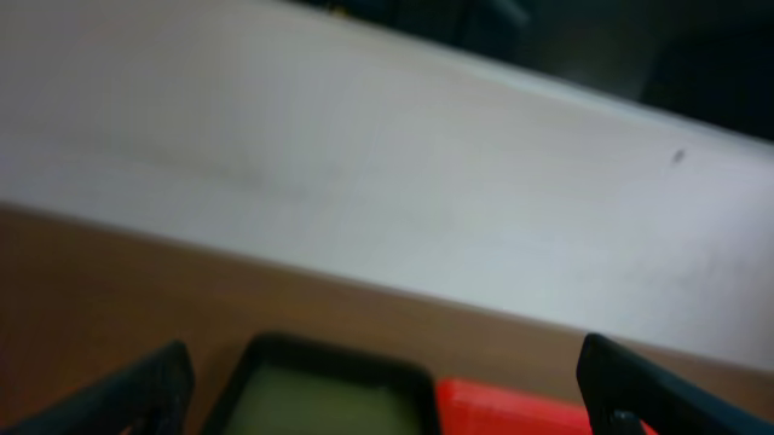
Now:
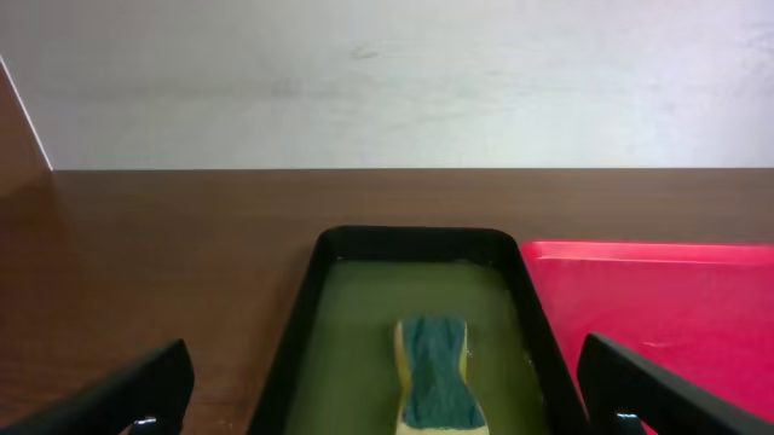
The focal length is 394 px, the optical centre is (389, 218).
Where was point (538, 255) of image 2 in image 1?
[452, 395]
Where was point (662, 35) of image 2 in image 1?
[574, 218]
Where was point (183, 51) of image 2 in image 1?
[161, 122]
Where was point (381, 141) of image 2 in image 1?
[327, 249]
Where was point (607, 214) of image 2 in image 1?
[516, 362]
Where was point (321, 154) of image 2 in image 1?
[266, 246]
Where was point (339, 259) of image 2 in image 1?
[264, 364]
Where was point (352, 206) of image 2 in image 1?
[286, 307]
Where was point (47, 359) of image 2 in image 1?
out of view
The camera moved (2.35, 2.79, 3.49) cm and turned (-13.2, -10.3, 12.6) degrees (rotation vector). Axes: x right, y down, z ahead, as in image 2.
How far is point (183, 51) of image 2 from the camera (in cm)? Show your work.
Match in image 1: (161, 122)
Lens distortion: small
Without the rotation = (161, 122) rotated by (13.2, 10.3, -12.6) degrees = (211, 78)
Shift in x = 211 - 183 = 28 px
Pixels from centre = 211 - 389 = -178 px
Depth = (focal length · move right - pixels from centre · move ahead) / shift = (394 · 2.35 - (-178) · 3.49) / 28 = (925.9 - (-621.22)) / 28 = 1547.12 / 28 = 55.3 cm
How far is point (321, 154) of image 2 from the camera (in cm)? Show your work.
Match in image 1: (266, 246)
Lens distortion: small
Without the rotation = (266, 246) rotated by (13.2, 10.3, -12.6) degrees = (339, 174)
Shift in y = 174 - 154 = 20 px
Pixels from centre = 174 - 218 = -44 px
Depth = (focal length · move down - pixels from centre · move ahead) / shift = (394 · 2.79 - (-44) · 3.49) / 20 = (1099.26 - (-153.56)) / 20 = 1252.82 / 20 = 62.6 cm
